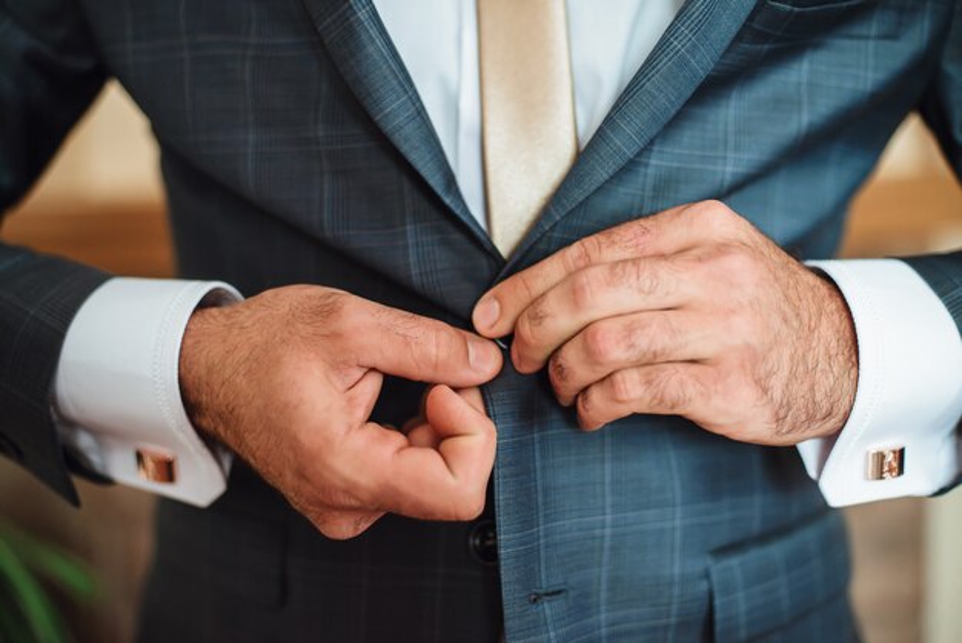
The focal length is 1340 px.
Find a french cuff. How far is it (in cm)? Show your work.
Position in the image: (137, 388)
Edge pixels: (122, 279), (154, 493)
Apparent size = √((154 − 122)² + (493 − 279)²) = 216 px
True size ≈ 8.6 cm
Distance from the camera = focal length × true size ÷ apparent size = 1340 × 8.6 ÷ 216 = 53.4 cm
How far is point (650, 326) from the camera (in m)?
0.452
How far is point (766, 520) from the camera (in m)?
0.551
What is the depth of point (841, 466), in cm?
52.0
